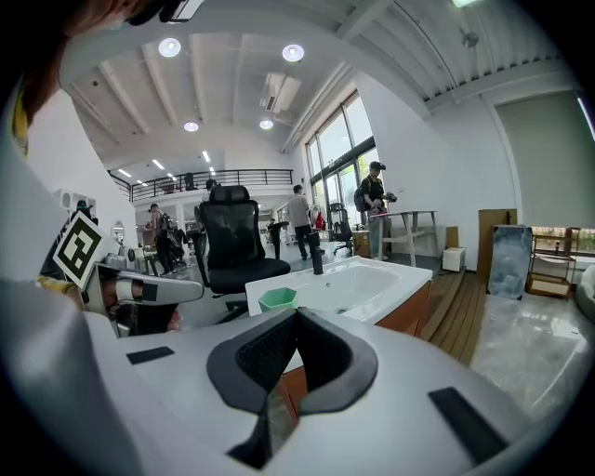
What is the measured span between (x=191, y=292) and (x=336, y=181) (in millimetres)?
4693

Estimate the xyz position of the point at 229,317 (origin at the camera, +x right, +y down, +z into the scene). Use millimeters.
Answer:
(-501, 565, 867)

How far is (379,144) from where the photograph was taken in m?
2.375

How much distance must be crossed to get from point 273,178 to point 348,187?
11.276 feet

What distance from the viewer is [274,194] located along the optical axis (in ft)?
19.125

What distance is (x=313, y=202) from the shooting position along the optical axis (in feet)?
17.848

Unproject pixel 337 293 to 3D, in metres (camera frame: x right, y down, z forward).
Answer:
(0.152, 0.216, 0.523)

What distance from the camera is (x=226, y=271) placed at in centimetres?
86.6

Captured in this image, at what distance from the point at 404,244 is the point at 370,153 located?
7.715ft

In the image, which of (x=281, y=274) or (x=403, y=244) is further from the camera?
(x=403, y=244)

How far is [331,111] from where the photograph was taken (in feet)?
11.601

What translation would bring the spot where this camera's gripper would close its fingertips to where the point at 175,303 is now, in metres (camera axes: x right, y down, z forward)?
(-0.143, 0.026, 0.022)

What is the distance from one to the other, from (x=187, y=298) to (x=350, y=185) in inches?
168.17

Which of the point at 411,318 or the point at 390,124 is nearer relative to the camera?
the point at 411,318

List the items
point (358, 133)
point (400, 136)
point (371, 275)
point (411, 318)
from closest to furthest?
point (411, 318) < point (371, 275) < point (400, 136) < point (358, 133)

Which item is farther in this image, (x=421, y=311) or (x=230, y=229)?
(x=230, y=229)

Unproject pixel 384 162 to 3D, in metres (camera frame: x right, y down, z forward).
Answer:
(1.738, -1.562, 2.404)

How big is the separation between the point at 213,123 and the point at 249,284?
708.1cm

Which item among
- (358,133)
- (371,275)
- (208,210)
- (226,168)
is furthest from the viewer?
(226,168)

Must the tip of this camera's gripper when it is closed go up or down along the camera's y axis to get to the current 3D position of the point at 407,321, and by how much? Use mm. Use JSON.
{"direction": "down", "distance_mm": 199}

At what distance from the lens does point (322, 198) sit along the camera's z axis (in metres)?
4.974

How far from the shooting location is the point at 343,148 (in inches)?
143.34

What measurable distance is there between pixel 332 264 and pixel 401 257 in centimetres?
228.6

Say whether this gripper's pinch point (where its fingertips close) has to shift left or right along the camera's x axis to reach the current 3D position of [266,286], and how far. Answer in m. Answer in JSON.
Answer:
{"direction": "left", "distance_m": 0.114}

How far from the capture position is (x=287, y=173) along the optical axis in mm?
6046

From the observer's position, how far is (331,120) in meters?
3.767

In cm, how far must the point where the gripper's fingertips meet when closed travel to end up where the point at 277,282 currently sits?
44.4
